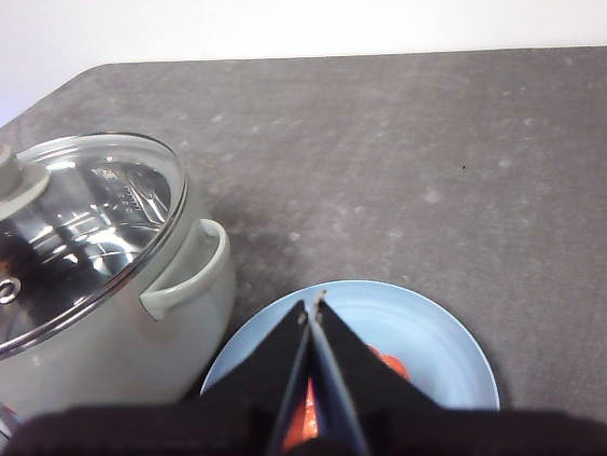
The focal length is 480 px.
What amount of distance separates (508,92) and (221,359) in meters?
0.473

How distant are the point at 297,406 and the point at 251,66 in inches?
31.58

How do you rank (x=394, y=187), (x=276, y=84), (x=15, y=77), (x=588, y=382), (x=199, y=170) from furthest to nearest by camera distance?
(x=15, y=77) → (x=276, y=84) → (x=199, y=170) → (x=394, y=187) → (x=588, y=382)

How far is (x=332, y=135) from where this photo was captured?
0.614m

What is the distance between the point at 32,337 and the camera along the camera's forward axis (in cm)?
26.4

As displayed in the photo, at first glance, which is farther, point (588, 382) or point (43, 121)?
point (43, 121)

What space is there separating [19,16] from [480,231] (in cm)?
102.3

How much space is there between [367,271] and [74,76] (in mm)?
909

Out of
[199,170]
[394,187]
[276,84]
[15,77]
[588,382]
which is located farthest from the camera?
[15,77]

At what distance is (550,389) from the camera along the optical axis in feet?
1.060

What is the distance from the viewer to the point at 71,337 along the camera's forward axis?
10.86 inches

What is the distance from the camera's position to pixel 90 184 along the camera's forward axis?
0.436 m

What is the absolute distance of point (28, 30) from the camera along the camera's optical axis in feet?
3.325

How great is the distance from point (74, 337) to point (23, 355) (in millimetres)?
26

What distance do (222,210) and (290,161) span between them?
0.351ft

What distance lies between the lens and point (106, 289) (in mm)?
283

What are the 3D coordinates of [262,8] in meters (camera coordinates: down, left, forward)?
(-0.360, 0.068, 0.792)

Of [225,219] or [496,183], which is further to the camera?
[225,219]

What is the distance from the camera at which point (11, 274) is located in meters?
0.405

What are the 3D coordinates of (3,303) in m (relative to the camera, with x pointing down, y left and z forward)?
(0.042, 0.168, 0.276)

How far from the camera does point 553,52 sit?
64.5cm

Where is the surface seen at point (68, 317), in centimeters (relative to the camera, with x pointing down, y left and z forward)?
(4.9, 12.9, 27.2)

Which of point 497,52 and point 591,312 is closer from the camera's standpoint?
point 591,312
